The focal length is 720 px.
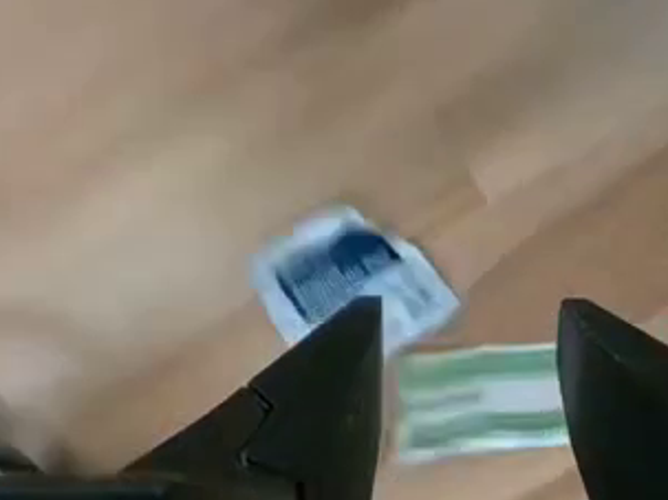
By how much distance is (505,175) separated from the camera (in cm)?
20.0

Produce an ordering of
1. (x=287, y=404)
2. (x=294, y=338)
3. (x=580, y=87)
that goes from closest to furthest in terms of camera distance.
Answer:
(x=287, y=404)
(x=580, y=87)
(x=294, y=338)

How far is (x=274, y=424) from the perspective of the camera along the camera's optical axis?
2.69 inches

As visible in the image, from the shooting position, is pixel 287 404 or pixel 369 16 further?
pixel 369 16

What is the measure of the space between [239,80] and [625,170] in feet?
0.368

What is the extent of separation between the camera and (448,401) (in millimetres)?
218

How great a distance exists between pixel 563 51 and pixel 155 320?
141mm

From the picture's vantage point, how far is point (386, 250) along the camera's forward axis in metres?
0.208

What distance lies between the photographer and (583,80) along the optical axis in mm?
192

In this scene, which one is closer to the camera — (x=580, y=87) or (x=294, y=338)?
(x=580, y=87)

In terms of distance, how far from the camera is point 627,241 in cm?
20.2

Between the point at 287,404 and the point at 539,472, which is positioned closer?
the point at 287,404

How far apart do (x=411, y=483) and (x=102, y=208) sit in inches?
4.94

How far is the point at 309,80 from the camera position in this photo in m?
0.198

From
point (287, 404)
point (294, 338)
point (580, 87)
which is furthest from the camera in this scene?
point (294, 338)

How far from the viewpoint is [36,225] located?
0.215m

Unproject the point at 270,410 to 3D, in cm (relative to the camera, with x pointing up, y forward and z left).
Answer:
(-1.6, 7.1, 0.6)

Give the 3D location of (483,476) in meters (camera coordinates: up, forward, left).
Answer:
(-0.071, 0.224, -0.047)

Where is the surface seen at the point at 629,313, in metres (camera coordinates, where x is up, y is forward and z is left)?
(-0.019, 0.208, -0.089)

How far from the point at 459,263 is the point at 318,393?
0.139 metres

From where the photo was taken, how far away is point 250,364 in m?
0.221

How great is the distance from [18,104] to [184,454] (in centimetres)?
17.1

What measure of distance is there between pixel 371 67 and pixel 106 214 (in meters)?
0.087
